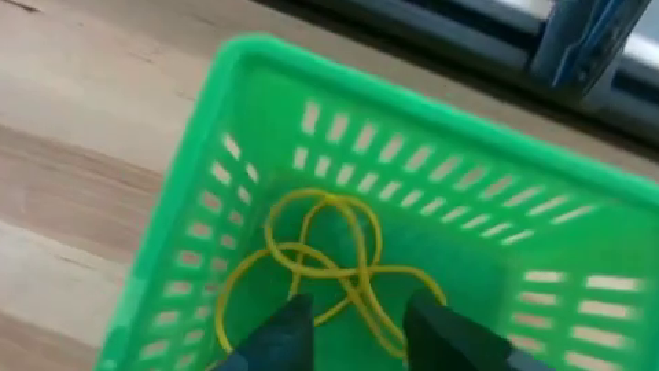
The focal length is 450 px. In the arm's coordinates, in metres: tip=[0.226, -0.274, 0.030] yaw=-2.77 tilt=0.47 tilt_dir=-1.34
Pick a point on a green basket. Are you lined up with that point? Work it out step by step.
Green basket: at (559, 246)
Where the gripper would land: (348, 303)
Gap right in the picture ≈ 0.059 m
Gap up in the picture ≈ 0.017 m
Picture right, in the arm's axes = (cos(yaw), sin(yaw)) = (cos(-2.77), sin(-2.77)) = (-0.932, -0.363)
Picture up, in the arm's axes = (-sin(yaw), cos(yaw)) = (0.363, -0.932)
Move = gap right * picture right + gap up * picture up = 0.059 * (-0.932, -0.363) + 0.017 * (0.363, -0.932) = (-0.049, -0.037) m
Target = tip + move = (0.226, -0.274) + (-0.049, -0.037) = (0.177, -0.311) m
Length of the move = sqrt((-0.049)^2 + (-0.037)^2) = 0.061 m
Lined up (within 0.02 m)? 0.061 >= 0.02, so no
